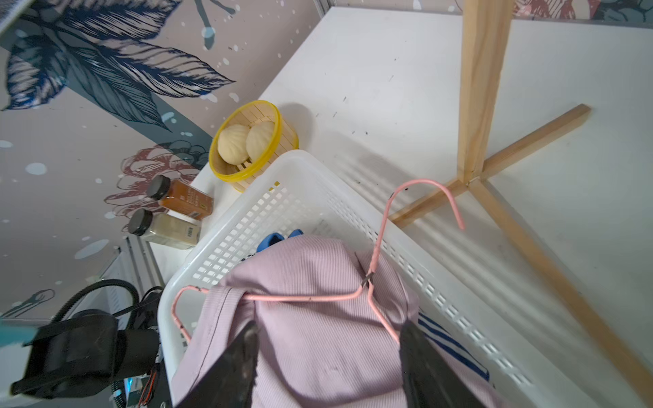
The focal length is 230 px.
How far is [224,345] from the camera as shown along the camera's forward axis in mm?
201

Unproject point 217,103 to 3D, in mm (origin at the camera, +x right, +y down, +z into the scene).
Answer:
(-279, -231, 579)

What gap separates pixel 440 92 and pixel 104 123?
0.635 m

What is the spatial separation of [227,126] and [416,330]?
1.595 ft

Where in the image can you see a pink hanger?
[304, 299]

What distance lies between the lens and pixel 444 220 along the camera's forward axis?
288 mm

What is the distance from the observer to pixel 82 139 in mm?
449

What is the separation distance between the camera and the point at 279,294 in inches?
8.45

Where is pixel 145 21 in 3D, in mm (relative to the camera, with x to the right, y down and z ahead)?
(-343, -316, 431)

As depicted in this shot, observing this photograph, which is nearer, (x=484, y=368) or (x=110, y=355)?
(x=484, y=368)

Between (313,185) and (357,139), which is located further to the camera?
(357,139)

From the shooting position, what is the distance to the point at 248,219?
0.301 m

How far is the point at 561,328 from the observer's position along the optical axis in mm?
212

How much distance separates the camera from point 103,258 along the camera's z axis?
572mm

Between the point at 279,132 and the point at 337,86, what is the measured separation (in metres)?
0.164

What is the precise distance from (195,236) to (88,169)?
265 millimetres

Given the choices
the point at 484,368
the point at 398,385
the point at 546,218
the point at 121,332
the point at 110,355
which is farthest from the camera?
the point at 121,332

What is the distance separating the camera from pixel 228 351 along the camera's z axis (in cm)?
7.7
